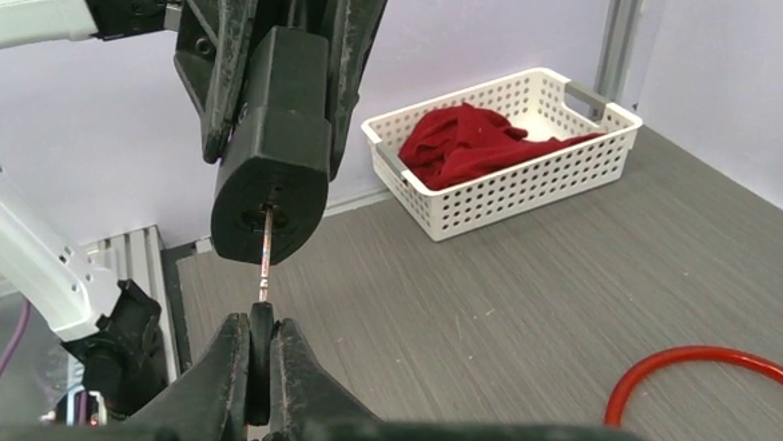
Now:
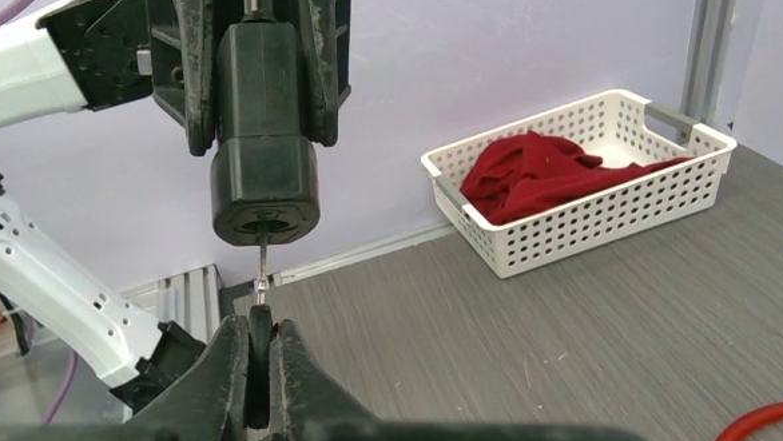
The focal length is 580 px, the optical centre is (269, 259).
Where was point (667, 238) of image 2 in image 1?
[580, 206]
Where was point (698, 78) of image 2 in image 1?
[610, 61]
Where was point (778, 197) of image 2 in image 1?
[672, 172]
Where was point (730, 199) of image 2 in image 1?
[633, 173]
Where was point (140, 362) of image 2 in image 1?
[101, 320]
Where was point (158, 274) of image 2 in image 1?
[98, 234]
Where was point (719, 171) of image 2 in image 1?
[626, 147]
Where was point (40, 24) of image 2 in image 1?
moved
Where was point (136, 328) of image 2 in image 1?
[98, 284]
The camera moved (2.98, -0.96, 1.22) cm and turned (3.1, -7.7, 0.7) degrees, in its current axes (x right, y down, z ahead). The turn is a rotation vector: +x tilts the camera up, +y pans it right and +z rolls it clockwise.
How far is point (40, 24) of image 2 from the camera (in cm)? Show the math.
Same point in image 1: it moved, so can't triangulate
Depth ≈ 32.3 cm
